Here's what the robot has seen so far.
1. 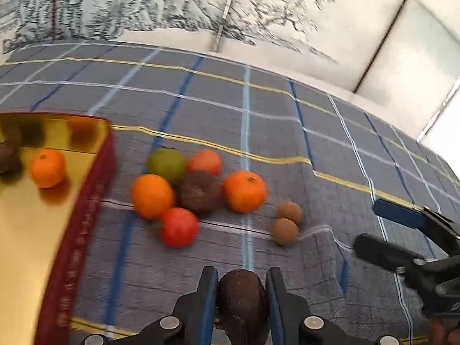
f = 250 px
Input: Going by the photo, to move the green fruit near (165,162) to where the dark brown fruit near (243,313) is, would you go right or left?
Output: Right.
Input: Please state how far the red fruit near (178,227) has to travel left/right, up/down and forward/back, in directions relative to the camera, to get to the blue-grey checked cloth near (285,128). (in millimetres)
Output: 113 millimeters to the right / 138 millimeters up / 184 millimeters forward.
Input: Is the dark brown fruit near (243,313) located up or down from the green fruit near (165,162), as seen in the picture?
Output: Down.
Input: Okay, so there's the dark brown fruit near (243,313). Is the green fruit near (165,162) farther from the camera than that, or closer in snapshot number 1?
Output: Farther.
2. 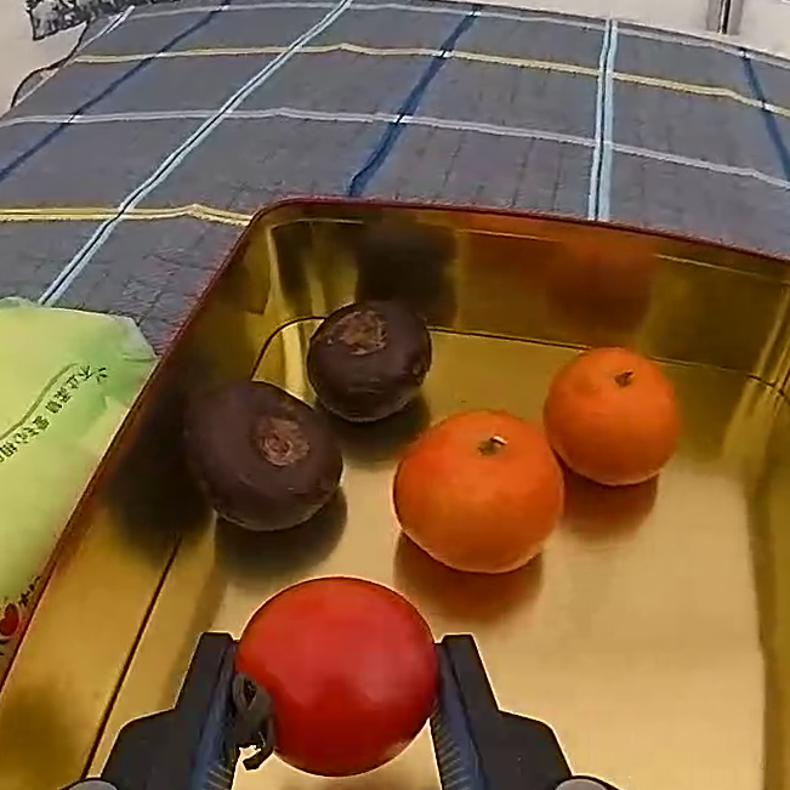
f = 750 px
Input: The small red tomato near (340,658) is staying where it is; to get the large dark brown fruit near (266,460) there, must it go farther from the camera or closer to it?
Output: Closer.
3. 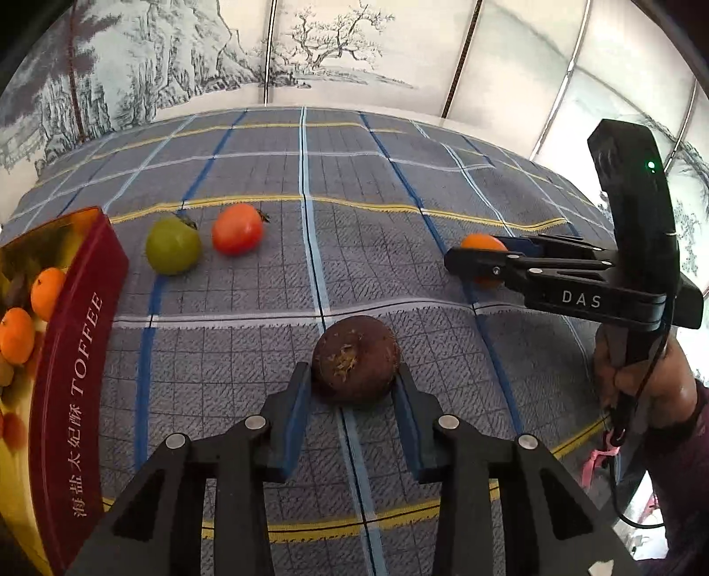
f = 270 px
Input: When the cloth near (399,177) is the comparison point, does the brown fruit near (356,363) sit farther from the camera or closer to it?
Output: Closer.
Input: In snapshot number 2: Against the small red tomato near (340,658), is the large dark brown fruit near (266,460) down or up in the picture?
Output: Up.
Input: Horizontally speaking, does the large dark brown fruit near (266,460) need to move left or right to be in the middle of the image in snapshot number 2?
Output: Right.
